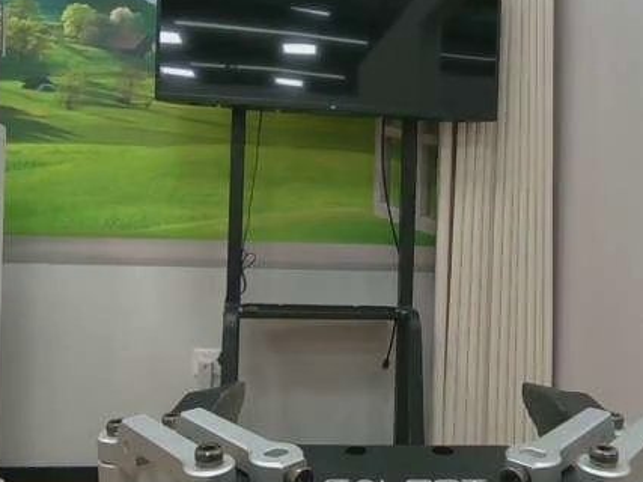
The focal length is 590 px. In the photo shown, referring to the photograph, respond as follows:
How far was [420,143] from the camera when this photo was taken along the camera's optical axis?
75.77 inches

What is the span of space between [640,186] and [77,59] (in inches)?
66.01

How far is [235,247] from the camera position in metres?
1.771

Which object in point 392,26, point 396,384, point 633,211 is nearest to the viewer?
point 633,211

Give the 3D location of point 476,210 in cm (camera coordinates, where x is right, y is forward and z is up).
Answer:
(48.0, 180.6, 9.6)

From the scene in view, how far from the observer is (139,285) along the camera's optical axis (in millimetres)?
1895

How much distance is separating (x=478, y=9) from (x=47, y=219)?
1448mm

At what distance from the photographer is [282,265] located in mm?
1922

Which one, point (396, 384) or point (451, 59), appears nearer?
point (451, 59)

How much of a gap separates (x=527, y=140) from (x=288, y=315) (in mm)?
913

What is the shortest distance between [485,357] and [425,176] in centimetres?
61.3

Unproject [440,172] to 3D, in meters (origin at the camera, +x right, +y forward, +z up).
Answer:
(0.370, 1.826, 0.213)

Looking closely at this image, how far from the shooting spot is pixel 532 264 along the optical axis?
1812 millimetres

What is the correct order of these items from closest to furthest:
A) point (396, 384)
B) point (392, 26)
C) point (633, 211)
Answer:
point (633, 211) < point (392, 26) < point (396, 384)

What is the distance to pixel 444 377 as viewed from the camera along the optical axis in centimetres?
180.2

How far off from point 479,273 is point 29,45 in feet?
5.100

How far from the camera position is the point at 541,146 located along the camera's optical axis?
181.1cm

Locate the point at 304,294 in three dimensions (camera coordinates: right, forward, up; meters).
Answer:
(-0.053, 1.927, -0.174)

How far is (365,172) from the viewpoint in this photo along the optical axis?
193.1cm

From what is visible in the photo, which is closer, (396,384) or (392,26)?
(392,26)

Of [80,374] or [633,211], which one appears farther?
[80,374]

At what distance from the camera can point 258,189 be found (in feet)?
6.279

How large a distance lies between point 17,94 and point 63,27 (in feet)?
0.820
